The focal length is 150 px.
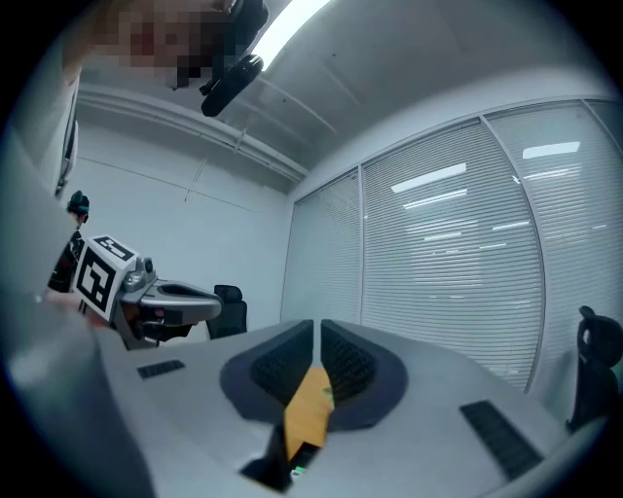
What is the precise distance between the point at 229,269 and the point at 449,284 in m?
1.96

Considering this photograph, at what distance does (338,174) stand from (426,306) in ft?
4.42

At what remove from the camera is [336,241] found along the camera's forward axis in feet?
4.19

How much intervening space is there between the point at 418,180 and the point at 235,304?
198.5 centimetres

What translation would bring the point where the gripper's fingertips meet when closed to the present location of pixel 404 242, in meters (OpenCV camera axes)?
(0.565, -0.081, 0.728)

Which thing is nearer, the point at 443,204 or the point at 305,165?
the point at 443,204

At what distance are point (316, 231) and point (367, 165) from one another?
79.1cm

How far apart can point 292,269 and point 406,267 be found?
1205 millimetres

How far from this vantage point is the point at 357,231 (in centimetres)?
113.2

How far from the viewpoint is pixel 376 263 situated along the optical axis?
0.96 m

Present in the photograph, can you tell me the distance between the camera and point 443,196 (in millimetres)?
681

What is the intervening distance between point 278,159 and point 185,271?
5.561ft

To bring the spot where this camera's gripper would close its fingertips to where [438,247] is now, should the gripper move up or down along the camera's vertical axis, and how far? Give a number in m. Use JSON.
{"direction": "up", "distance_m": 0.051}

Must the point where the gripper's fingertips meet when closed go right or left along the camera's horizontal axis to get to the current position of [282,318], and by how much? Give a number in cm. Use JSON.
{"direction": "left", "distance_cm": 37.6}

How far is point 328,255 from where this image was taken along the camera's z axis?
1.31 metres

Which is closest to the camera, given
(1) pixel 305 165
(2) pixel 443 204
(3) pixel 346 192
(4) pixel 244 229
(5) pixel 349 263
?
(2) pixel 443 204

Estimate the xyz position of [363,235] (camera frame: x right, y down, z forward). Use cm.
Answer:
(36.6, -8.5, 107.2)

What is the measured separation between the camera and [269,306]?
5.769ft

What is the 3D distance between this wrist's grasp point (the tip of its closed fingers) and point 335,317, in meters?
1.13

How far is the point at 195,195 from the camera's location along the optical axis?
4.609 feet

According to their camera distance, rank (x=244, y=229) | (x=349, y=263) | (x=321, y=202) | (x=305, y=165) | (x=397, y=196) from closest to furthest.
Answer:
(x=397, y=196), (x=349, y=263), (x=321, y=202), (x=244, y=229), (x=305, y=165)

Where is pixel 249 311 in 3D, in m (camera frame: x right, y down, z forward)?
(-0.788, 0.783, 1.610)

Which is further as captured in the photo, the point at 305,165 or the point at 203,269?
the point at 305,165

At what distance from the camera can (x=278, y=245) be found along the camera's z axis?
1989 millimetres

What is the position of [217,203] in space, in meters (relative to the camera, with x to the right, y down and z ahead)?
(-1.186, -0.530, 1.564)

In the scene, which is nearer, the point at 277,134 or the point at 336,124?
the point at 336,124

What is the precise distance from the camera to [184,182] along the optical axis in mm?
1323
